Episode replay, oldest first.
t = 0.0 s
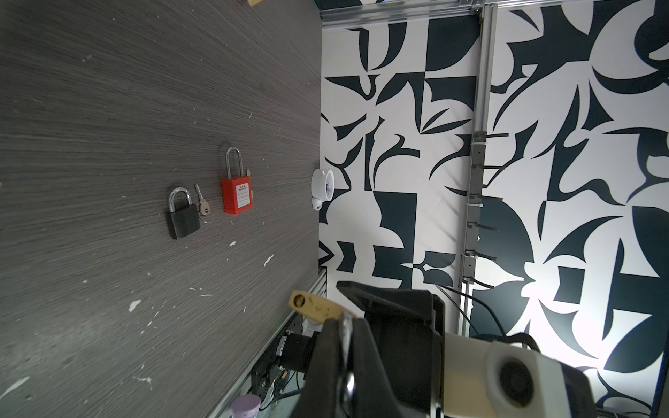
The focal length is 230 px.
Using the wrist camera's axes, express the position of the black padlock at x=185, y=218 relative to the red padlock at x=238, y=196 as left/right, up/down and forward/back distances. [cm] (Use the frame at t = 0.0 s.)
left: 2.8 centimetres, down: 2.4 centimetres, back: 7.0 centimetres

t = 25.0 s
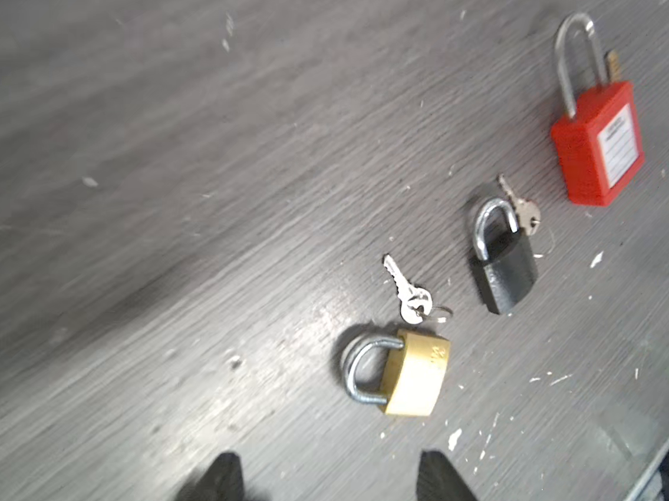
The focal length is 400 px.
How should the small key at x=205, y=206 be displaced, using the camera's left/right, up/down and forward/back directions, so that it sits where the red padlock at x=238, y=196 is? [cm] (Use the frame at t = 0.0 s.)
right: 2.9 centimetres, up: 1.3 centimetres, forward: 2.9 centimetres

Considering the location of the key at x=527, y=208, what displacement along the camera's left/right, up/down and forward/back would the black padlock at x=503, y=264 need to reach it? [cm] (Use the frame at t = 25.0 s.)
right: 2.0 centimetres, up: 2.6 centimetres, forward: 1.8 centimetres

